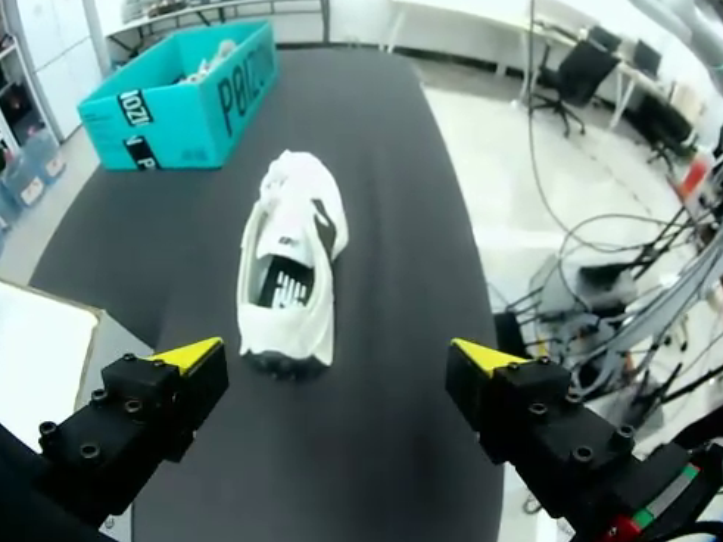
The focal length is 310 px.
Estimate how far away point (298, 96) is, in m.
0.658
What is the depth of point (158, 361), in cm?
7.2
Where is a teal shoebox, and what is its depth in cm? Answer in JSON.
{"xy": [147, 120], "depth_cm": 40.7}
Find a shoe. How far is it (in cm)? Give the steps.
Location: (298, 227)
Edges: (241, 258), (331, 270)
Size in pixels = sqrt((331 - 241)**2 + (270 - 258)**2) = 91 px
Actual size ~ 8.4 cm
Distance = focal length * actual size / size in pixels = 310 * 8.4 / 91 = 28.6 cm
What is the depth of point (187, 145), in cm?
44.9
